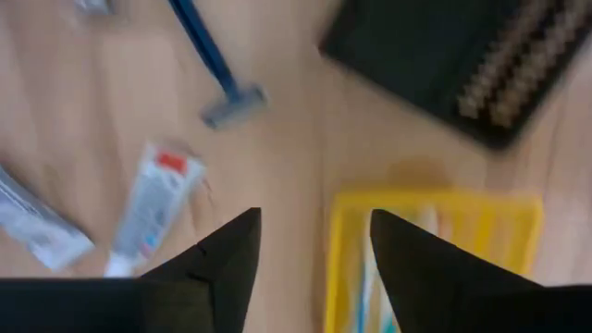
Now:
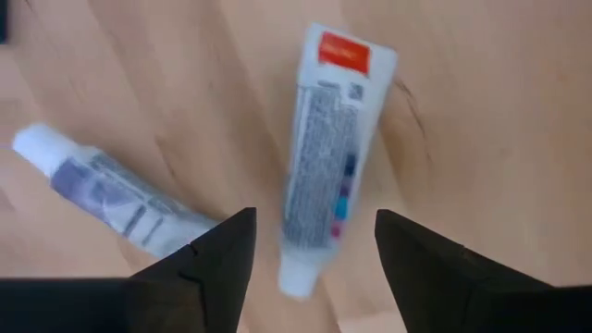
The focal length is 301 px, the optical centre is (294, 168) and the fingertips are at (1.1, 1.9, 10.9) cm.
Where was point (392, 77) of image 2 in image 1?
[202, 177]
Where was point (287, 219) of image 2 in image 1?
[115, 239]
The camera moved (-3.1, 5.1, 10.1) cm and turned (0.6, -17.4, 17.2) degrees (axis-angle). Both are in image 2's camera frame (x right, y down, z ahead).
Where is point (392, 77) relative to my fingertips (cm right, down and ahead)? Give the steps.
In image 1: (202, 177)
Lens distortion: small
With the camera's turn undone = (202, 177) rotated by (-0.6, 17.4, -17.2) degrees = (302, 192)
Shift in y = 192 - 77 = 115 px
Pixels from centre = 192 - 168 = 24 px
Depth = (focal length · move down - pixels from centre · move ahead) / shift = (301 · 5.1 - 24 · 10.1) / 115 = (1535.1 - 242.4) / 115 = 1292.7 / 115 = 11.2 cm
Right of the camera = (x - centre x) · depth / focal length = (392 - 294) · 11.2 / 301 = 3.6 cm
Down from the camera = (y - centre y) · depth / focal length = (77 - 168) · 11.2 / 301 = -3.4 cm
Offset = (right, down, depth) - fingertips = (3.6, -3.4, 11.2) - (1.1, 1.9, 10.9) = (2.5, -5.3, 0.3) cm
Would the fingertips close on that exact spot? no
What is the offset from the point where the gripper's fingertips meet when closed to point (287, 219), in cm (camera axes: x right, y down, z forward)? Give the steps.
In image 1: (115, 239)
Lens distortion: small
With the camera's turn undone = (115, 239) rotated by (-0.6, 17.4, -17.2) degrees = (246, 266)
Shift in y = 266 - 219 = 47 px
Pixels from centre = 266 - 168 = 98 px
Depth = (focal length · move down - pixels from centre · move ahead) / shift = (301 · 5.1 - 98 · 10.1) / 47 = (1535.1 - 989.8) / 47 = 545.3 / 47 = 11.6 cm
Right of the camera = (x - centre x) · depth / focal length = (287 - 294) · 11.6 / 301 = -0.3 cm
Down from the camera = (y - centre y) · depth / focal length = (219 - 168) · 11.6 / 301 = 2.0 cm
Offset = (right, down, depth) - fingertips = (-0.3, 2.0, 11.6) - (1.1, 1.9, 10.9) = (-1.4, 0.1, 0.7) cm
Would the fingertips close on that exact spot? maybe
